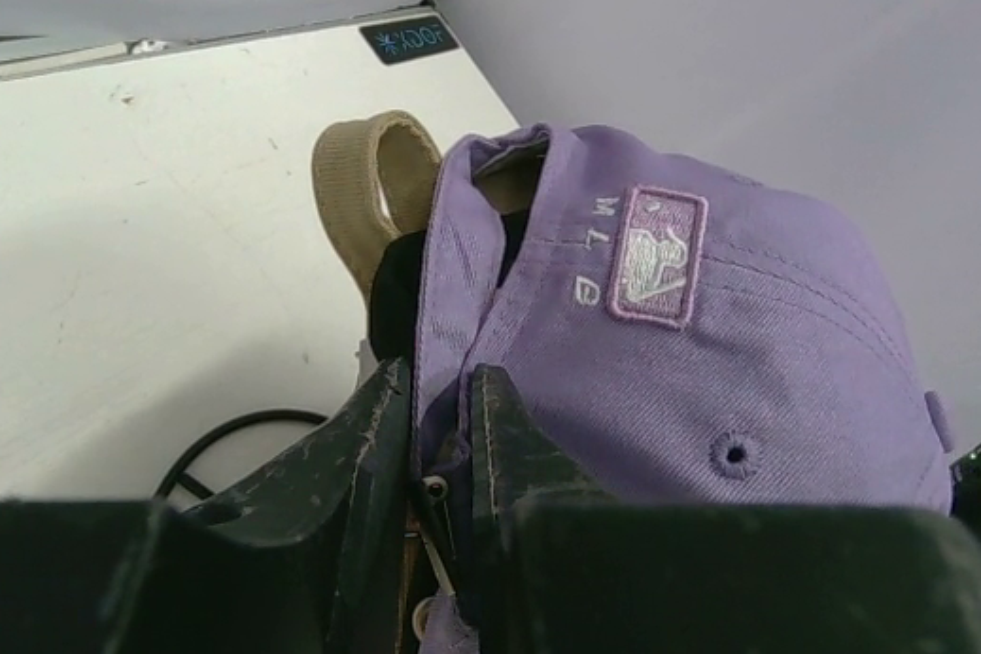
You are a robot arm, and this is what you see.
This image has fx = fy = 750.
sideways offset of the lavender hat located at column 694, row 324 from fingertips	Right: 0.049 m
end effector approach distance the lavender hat located at column 694, row 324	0.008 m
